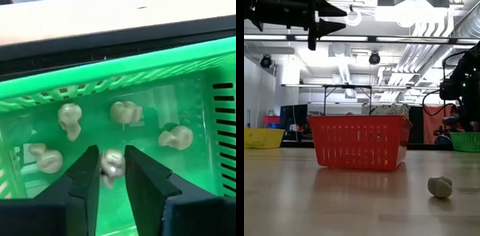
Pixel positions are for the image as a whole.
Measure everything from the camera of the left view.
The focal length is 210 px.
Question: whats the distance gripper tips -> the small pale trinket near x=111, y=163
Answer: Roughly 0.7 centimeters

